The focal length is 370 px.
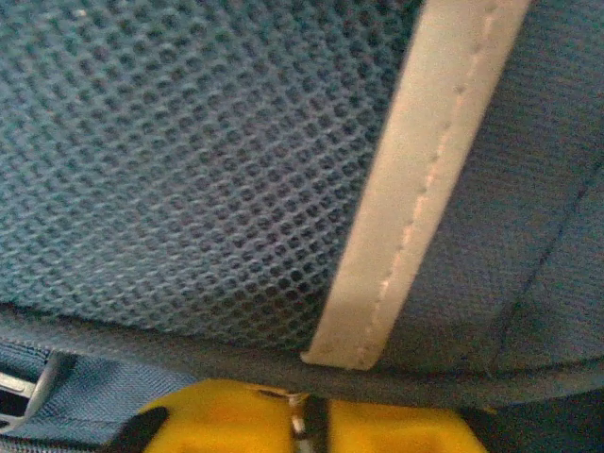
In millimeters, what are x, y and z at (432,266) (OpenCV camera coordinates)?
(23, 6, 66)

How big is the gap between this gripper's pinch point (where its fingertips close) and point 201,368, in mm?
33

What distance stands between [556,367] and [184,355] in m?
0.072

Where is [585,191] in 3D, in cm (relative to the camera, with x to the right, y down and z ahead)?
(5.1, -0.7, 6.6)

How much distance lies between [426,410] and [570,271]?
40 mm

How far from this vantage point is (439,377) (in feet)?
0.229

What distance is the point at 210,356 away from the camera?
6.9 cm

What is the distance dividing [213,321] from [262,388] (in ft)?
0.051

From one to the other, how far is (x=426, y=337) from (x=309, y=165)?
0.128 feet

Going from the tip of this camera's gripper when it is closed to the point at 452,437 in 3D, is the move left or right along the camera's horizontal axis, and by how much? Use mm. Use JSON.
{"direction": "right", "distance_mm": 20}

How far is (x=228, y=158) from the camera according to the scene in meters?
0.062

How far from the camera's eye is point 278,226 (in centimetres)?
6.5

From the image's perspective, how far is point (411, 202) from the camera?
60 mm

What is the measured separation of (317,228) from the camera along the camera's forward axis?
66 millimetres

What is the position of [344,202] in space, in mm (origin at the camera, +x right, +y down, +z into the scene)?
(8, -5, 65)

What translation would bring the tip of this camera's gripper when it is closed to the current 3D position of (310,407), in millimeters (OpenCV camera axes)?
(0, 0, -21)

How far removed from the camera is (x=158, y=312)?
0.233ft

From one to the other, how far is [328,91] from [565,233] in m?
0.053

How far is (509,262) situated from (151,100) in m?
0.067

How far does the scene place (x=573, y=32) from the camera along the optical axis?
0.055 m

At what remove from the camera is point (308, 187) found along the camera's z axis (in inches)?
2.49

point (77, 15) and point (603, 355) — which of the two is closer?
point (77, 15)
